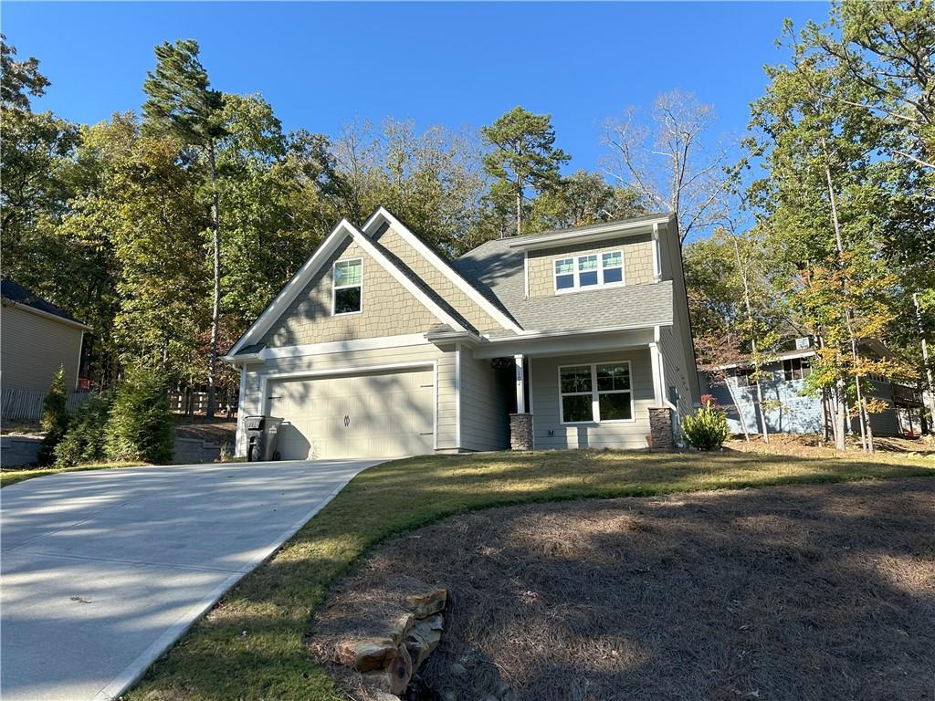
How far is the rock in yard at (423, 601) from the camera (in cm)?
401.2
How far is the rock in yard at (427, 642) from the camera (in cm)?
376.8
